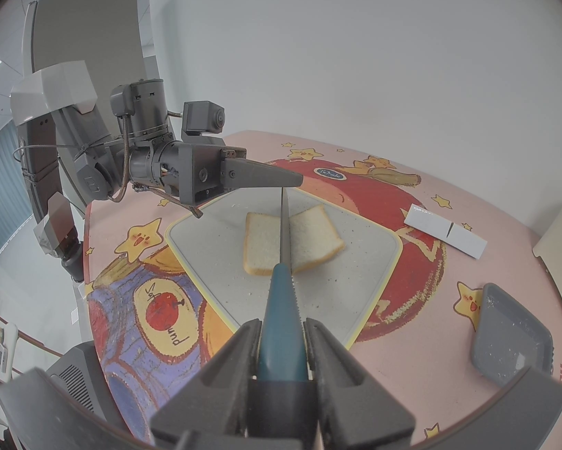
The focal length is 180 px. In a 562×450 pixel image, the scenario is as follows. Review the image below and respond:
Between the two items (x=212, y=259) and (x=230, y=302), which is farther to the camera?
(x=212, y=259)

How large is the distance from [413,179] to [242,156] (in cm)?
34.7

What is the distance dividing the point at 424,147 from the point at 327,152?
23.1 cm

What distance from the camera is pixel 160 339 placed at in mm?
128

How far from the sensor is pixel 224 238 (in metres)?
0.217

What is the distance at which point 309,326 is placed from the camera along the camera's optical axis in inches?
3.09

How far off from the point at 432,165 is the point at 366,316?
395mm

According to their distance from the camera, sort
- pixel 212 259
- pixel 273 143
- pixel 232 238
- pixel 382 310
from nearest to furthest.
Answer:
pixel 382 310, pixel 212 259, pixel 232 238, pixel 273 143

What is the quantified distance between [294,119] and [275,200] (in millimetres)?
368

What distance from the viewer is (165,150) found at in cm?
16.1

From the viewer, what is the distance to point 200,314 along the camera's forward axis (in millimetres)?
148

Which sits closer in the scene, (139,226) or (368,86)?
(139,226)

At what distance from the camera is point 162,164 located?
15.8 cm

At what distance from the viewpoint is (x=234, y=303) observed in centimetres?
15.4

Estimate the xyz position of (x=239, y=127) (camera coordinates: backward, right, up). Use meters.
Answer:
(-0.671, -0.169, 0.398)

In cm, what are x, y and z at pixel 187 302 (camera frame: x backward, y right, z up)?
(-15.8, -9.3, -7.7)

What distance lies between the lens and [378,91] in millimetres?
313

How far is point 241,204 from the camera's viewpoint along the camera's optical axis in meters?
0.268

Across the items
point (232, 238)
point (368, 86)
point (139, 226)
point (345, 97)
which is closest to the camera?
point (232, 238)

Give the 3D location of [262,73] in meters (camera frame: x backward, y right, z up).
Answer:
(-0.467, -0.062, 0.485)

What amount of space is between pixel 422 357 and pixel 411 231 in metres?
0.160

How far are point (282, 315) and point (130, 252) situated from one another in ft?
0.839
